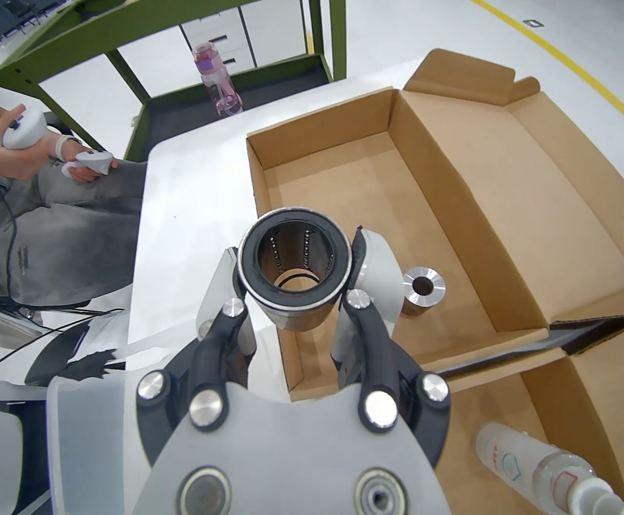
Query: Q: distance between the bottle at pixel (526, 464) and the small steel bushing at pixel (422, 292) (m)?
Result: 0.14m
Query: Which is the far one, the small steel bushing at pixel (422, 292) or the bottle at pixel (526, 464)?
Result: the small steel bushing
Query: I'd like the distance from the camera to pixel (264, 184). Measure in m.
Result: 0.34m
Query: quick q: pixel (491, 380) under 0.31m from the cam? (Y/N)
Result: Y
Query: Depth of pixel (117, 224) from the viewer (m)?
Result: 0.50m
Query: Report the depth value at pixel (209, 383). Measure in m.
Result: 0.06m
